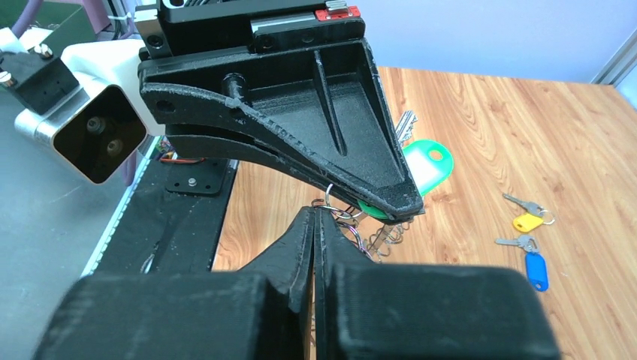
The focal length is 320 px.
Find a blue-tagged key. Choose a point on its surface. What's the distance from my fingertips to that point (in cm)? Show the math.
Where the fingertips would meet: pixel (302, 217), depth ≈ 14.9 cm
Blue-tagged key: pixel (536, 264), depth ≈ 37.7 cm
Forward = object depth − fingertip depth = 37.7 − 14.9 = 22.8 cm
Right of the fingertips ≈ 26.7 cm
Down from the fingertips ≈ 8.4 cm
Total distance = √(forward² + right² + down²) = √(22.8² + 26.7² + 8.4²) = 36.1 cm
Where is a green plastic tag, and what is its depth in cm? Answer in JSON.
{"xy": [427, 155], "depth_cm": 13.7}
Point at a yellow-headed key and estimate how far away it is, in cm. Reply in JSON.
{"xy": [527, 221], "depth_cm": 41.7}
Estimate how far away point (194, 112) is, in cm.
14.0
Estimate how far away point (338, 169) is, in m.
0.131
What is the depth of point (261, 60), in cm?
13.8
